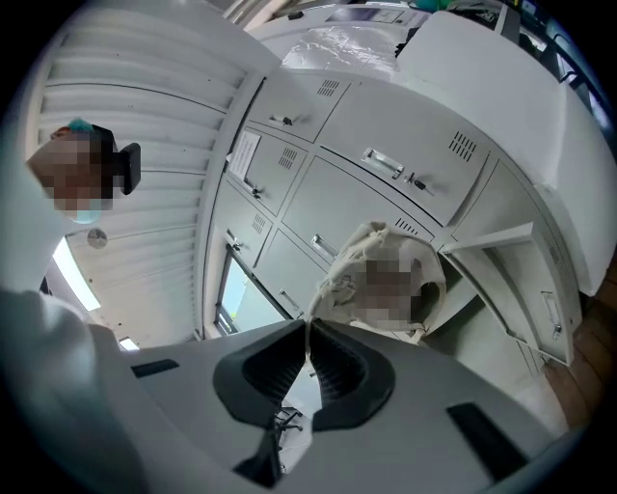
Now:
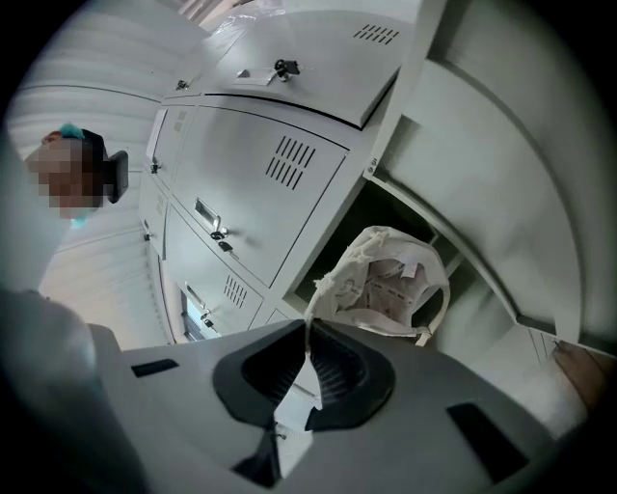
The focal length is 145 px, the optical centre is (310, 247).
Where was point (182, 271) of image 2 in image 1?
[280, 280]
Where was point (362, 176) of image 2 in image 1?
[437, 250]
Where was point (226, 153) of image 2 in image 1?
[353, 213]
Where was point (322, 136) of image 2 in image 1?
[422, 226]
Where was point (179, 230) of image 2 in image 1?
[288, 251]
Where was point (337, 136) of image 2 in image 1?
[430, 228]
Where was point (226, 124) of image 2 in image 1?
[353, 190]
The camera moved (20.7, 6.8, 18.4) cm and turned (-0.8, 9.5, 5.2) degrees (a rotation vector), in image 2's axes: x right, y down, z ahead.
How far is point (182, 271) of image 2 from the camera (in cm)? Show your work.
Match in image 1: (280, 280)
Lens distortion: too large to triangulate
Depth ≈ 38.1 cm
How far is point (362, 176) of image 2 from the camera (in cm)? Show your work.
Match in image 1: (437, 250)
Lens distortion: too large to triangulate
Depth ≈ 17.0 cm
